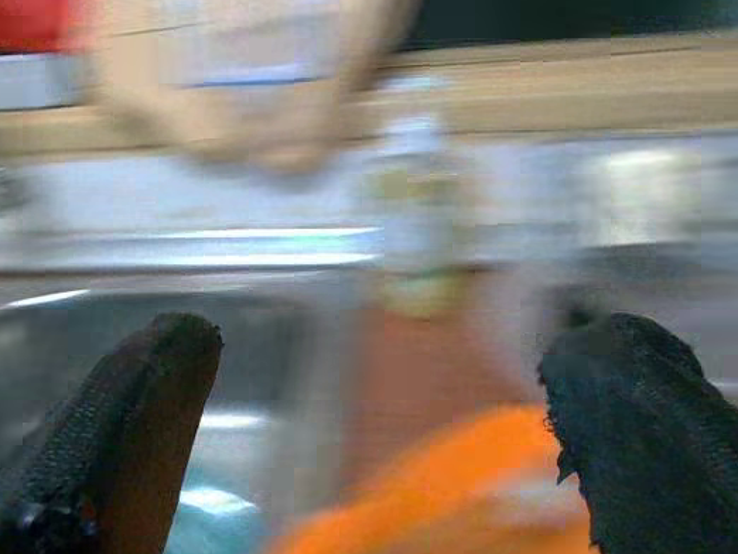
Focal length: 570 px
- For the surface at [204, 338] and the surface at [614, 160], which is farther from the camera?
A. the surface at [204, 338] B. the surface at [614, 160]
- B. the surface at [614, 160]
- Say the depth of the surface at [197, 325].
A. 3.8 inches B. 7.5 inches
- A. 3.8 inches
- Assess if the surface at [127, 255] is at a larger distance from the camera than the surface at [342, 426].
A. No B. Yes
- B. Yes
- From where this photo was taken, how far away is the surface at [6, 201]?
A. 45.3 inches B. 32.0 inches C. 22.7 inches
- C. 22.7 inches
